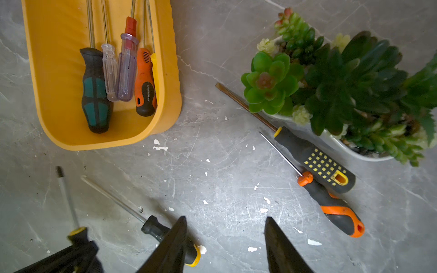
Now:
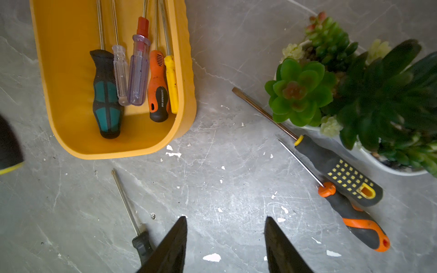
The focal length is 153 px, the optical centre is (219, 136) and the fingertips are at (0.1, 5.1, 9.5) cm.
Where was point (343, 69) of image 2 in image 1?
[313, 62]
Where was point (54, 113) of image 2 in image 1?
[43, 108]
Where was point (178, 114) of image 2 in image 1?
[159, 104]
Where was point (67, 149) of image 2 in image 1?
[55, 141]
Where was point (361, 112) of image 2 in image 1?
[322, 97]
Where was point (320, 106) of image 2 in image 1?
[289, 95]
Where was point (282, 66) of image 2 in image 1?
[255, 58]
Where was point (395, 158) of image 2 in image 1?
[362, 144]
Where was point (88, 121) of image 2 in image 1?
[77, 116]
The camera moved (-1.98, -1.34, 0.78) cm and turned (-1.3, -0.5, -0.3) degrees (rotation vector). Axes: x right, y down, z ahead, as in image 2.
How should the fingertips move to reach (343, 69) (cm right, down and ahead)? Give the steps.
Same point in image 1: (313, 62)
Lens distortion: small
Corrected for the turn = (313, 62) rotated by (1.3, 0.5, 0.3) degrees = (316, 58)
Disparity in x = 316 - 343 = -27 px
Pixels from centre = 316 - 219 = 97 px
Depth = (focal length * move right - pixels from centre * move ahead) / disparity = (153 * (-1.98) - 97 * 0.78) / (-27) = (-302.94 - 75.66) / (-27) = -378.6 / (-27) = 14.0 cm
Right of the camera: about 11.4 cm
Down from the camera: about -5.7 cm
Offset = (right, down, depth) - fingertips = (11.4, -5.7, 14.0) - (0.1, 5.1, 9.5) = (11.3, -10.8, 4.5) cm
Between the fingers? no
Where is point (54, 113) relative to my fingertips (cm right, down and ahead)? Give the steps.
Same point in image 1: (43, 108)
Lens distortion: small
Corrected for the turn = (43, 108) rotated by (1.3, 0.5, 0.3) degrees = (45, 104)
Disparity in x = 45 - 54 = -9 px, too small to triangulate
Depth by eye: about 18.0 cm
Right of the camera: about -19.5 cm
Down from the camera: about -2.5 cm
Offset = (right, down, depth) - fingertips = (-19.5, -2.5, 18.0) - (0.1, 5.1, 9.5) = (-19.6, -7.6, 8.5) cm
Between the fingers? no
